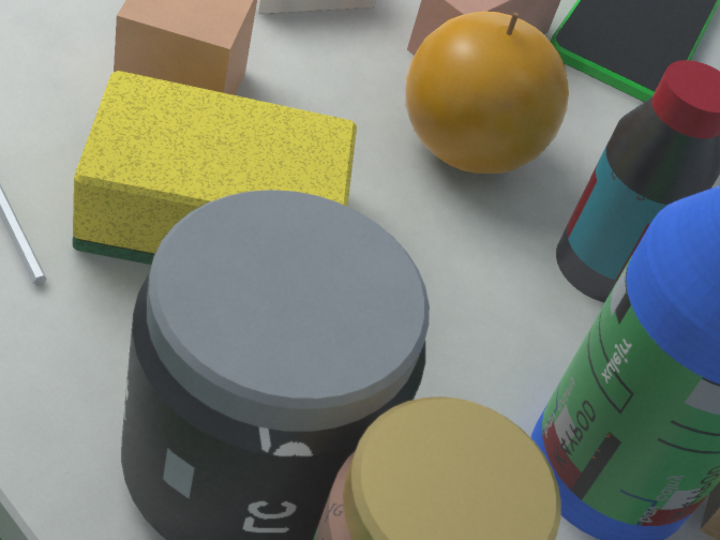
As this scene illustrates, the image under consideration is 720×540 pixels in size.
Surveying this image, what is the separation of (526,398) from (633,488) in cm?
7.2

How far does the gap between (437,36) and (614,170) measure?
0.102 m

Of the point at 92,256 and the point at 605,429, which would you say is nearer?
the point at 605,429

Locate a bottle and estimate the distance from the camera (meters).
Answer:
[647, 173], 0.427 meters

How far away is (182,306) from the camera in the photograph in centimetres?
31.1

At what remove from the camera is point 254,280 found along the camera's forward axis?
1.057ft

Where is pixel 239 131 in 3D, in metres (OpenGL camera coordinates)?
(-0.047, 0.054, -0.443)

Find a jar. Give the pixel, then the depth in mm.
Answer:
[265, 362], 304 mm

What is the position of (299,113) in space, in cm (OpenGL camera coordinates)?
(-2.5, 6.4, -45.8)

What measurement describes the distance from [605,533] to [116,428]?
0.176 meters

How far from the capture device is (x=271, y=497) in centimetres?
32.6

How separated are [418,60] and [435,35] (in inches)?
0.51

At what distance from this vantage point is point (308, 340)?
12.28 inches

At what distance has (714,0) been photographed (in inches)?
25.50

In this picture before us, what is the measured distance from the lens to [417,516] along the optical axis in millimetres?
274

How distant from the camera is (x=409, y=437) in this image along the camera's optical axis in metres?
0.289

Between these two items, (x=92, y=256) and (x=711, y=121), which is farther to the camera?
(x=92, y=256)

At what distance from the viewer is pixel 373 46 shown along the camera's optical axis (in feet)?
1.850

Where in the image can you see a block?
[185,41]

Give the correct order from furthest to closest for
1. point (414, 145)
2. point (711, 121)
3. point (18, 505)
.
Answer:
point (414, 145) → point (711, 121) → point (18, 505)
